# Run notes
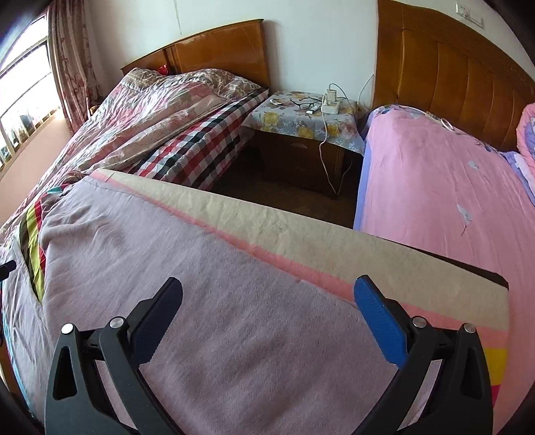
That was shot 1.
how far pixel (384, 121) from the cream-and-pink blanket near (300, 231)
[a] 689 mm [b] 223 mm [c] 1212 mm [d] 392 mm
a
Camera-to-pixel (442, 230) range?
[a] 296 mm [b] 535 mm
a
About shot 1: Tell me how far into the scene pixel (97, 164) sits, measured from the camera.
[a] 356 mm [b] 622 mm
b
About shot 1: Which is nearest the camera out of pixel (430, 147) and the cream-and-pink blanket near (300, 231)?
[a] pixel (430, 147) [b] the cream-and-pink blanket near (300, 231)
b
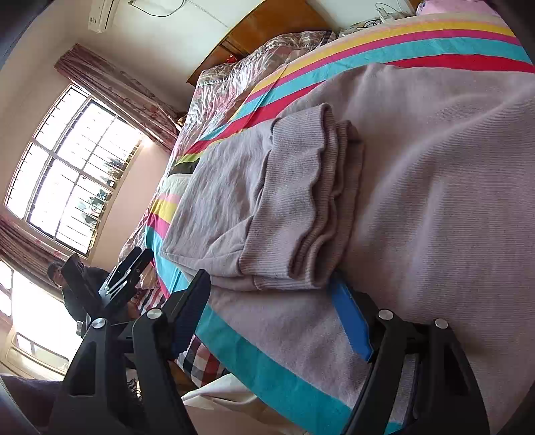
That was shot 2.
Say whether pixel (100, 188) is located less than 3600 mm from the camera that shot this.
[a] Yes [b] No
a
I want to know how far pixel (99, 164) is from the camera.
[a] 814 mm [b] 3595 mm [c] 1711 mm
c
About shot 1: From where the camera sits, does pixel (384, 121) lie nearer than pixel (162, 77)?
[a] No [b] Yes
b
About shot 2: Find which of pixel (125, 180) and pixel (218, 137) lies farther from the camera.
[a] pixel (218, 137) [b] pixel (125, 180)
b
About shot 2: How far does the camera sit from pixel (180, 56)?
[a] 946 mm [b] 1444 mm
b
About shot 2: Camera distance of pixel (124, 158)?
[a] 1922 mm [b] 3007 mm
a
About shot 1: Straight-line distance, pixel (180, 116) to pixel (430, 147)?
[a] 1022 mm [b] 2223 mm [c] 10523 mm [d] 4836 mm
a
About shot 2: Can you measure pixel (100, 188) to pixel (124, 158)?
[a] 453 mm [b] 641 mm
a
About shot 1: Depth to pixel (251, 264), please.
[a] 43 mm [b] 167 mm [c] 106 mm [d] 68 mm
b
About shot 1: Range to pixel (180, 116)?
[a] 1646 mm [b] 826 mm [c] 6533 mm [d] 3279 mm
b
